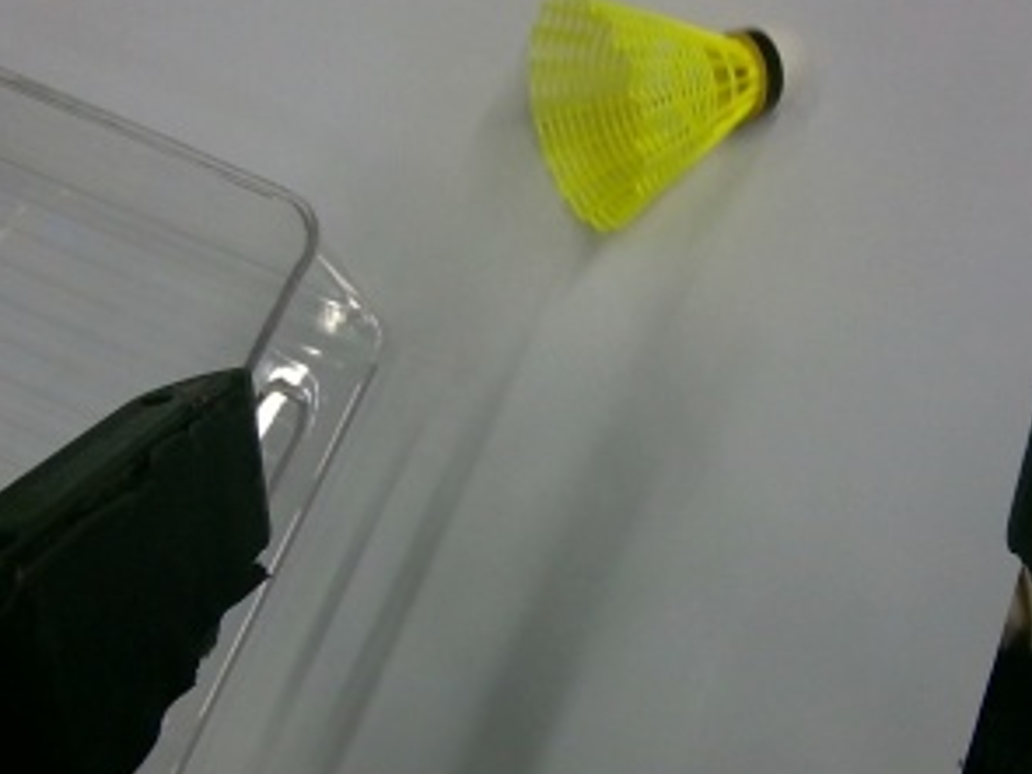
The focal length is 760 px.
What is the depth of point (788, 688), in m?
0.208
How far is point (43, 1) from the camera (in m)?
0.252
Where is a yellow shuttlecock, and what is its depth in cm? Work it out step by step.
Pixel: (655, 57)
Edge pixels: (620, 227), (666, 19)
Apparent size = √((666 - 620)² + (227 - 19)²) = 213 px
Physical size ≈ 5.9 cm
Depth = focal length · physical size / apparent size = 760 · 5.9 / 213 = 21.1 cm
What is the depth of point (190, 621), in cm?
7.4
